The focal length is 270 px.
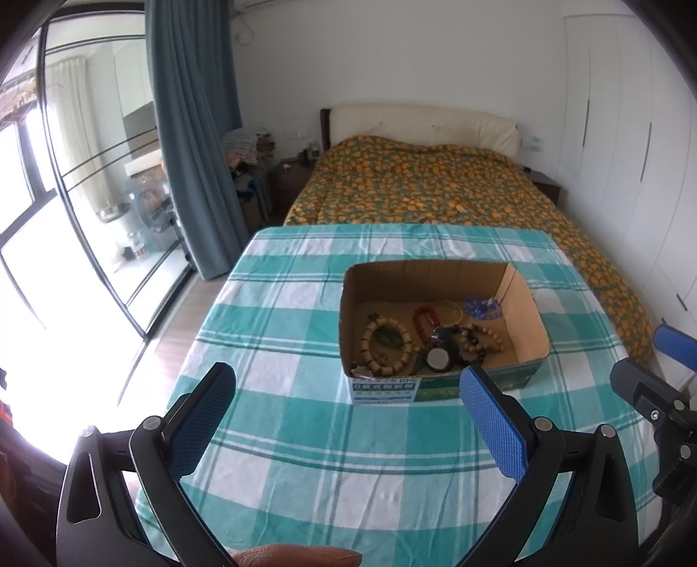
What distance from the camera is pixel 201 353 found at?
42.1cm

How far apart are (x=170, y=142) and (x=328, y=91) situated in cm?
137.5

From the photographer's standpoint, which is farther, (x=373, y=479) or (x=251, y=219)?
(x=251, y=219)

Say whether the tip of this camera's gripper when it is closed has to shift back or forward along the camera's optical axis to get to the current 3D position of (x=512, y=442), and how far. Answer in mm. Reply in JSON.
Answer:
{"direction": "back", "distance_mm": 72}

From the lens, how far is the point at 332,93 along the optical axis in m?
1.844

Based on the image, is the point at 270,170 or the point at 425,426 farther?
the point at 270,170

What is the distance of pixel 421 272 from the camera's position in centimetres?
43.2

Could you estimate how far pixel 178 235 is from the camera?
163.8 cm

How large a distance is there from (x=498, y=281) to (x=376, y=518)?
16.62 inches

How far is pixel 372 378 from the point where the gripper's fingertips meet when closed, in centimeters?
17.8

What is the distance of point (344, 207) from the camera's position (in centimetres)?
142.7

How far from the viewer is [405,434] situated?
307mm

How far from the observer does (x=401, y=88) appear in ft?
5.767

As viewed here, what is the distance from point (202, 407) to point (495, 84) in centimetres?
271.1

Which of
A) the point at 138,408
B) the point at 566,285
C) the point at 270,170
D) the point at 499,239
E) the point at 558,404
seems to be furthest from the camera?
the point at 270,170

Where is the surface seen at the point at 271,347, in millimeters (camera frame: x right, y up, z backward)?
(-123, -97, -427)

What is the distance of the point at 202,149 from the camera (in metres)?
1.352

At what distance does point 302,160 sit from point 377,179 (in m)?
0.924

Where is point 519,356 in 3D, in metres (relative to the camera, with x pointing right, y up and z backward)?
(0.279, -0.108, -0.361)

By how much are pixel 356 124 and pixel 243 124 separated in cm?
108.9

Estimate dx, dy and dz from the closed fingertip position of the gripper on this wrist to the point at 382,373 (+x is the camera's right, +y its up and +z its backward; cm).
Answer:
(5.1, -8.2, -23.0)

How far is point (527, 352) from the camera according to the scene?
339 mm

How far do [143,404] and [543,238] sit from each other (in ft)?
6.249

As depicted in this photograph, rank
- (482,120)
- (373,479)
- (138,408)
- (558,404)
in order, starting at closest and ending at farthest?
1. (373,479)
2. (558,404)
3. (138,408)
4. (482,120)

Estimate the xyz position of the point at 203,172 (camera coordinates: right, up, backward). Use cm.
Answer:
(-89.4, 73.0, -140.7)

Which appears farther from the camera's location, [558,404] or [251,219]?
[251,219]

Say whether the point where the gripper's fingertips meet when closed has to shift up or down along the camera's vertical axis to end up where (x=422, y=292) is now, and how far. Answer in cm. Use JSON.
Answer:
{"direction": "up", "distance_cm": 2.9}
